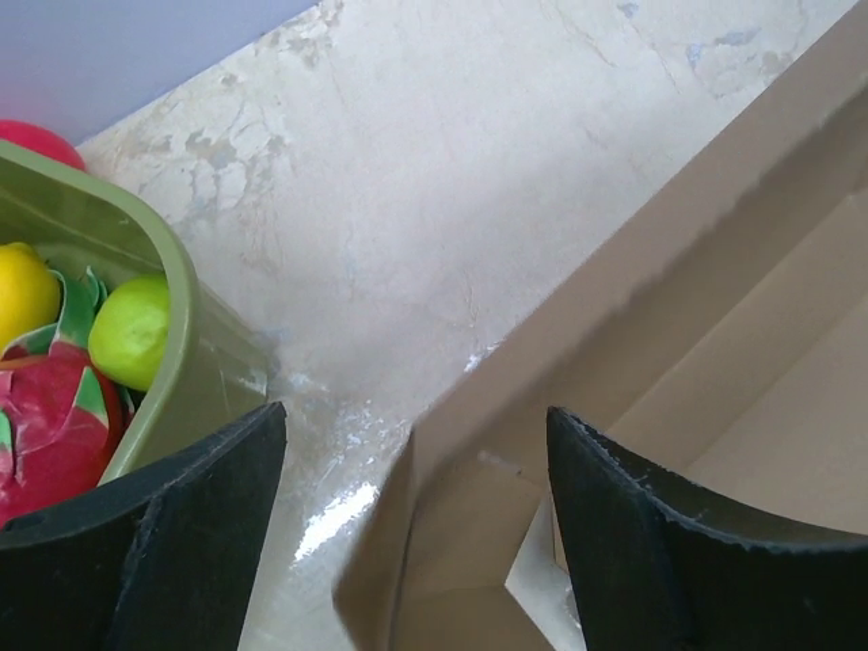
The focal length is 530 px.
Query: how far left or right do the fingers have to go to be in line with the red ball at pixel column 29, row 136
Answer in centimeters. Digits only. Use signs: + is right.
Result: -29
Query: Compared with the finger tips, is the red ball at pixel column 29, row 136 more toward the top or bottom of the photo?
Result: top
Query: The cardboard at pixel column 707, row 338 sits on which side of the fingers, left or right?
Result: right
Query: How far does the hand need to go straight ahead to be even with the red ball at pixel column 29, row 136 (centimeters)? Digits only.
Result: 28
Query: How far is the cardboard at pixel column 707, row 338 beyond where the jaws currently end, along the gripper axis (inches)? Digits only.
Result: 6
